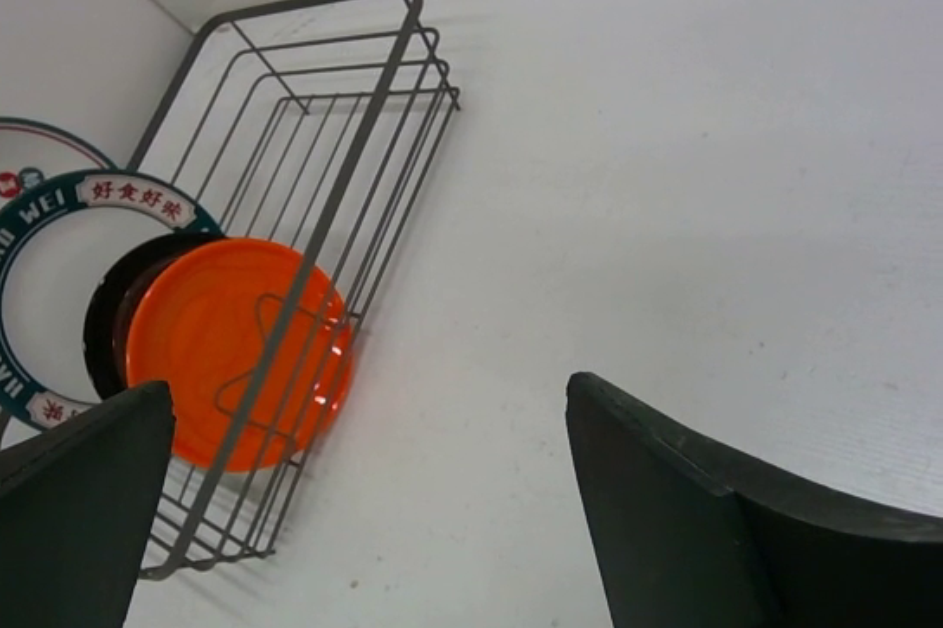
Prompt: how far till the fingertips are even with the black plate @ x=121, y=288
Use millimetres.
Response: approx. 216 mm

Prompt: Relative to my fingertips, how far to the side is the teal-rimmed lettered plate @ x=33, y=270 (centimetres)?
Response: left by 24.1 cm

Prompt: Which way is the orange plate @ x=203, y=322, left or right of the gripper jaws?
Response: left

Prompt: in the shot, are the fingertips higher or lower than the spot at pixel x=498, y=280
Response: lower

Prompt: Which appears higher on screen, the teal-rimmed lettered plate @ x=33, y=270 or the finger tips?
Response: the teal-rimmed lettered plate @ x=33, y=270

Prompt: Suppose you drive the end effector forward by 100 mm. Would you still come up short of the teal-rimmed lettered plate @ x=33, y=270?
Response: yes

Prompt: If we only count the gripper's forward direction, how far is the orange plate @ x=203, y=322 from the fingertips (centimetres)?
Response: approx. 18.3 cm

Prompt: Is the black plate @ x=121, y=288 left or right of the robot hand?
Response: left

